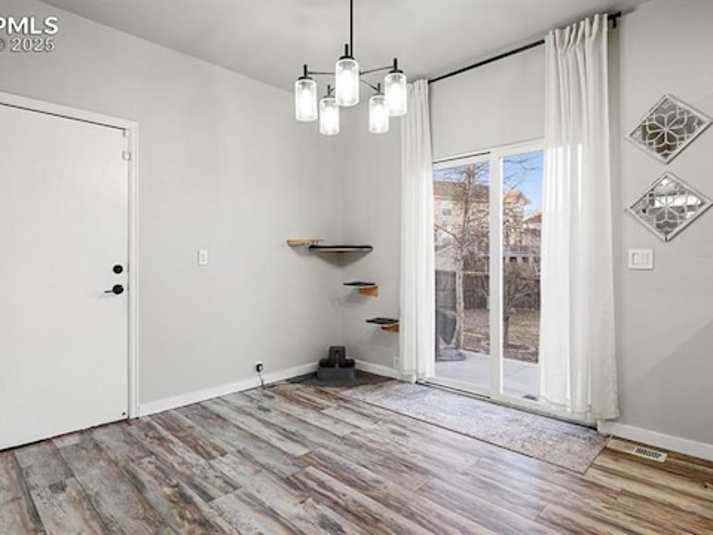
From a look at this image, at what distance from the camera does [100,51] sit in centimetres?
295

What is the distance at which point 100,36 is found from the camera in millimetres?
2940

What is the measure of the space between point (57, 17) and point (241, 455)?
315cm

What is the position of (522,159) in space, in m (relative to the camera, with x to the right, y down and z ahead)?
(1.35, -0.88, 3.40)

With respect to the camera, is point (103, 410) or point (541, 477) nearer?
point (541, 477)

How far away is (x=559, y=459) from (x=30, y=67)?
4.17m

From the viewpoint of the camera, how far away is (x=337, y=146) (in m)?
4.66

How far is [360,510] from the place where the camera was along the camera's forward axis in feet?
6.66

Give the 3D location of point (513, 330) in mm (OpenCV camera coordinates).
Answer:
(1309, 529, 3491)

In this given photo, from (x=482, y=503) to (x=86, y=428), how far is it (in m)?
2.69

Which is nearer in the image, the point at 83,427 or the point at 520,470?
the point at 520,470

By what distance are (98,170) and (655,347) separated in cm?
401

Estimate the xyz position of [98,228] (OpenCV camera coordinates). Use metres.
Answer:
(-1.87, -0.28, 2.95)

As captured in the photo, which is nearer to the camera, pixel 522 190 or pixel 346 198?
pixel 522 190

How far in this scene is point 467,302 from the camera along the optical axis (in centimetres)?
380

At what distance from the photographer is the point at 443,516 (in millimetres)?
1992

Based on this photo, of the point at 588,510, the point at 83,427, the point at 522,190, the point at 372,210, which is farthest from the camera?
the point at 372,210

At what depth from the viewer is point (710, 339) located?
2538 millimetres

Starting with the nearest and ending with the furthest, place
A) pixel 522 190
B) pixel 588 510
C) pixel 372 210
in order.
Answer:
pixel 588 510, pixel 522 190, pixel 372 210

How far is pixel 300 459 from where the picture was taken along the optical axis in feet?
8.29

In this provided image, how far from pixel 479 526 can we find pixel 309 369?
2.75m

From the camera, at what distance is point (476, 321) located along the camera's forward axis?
3747mm

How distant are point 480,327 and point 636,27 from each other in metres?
2.43
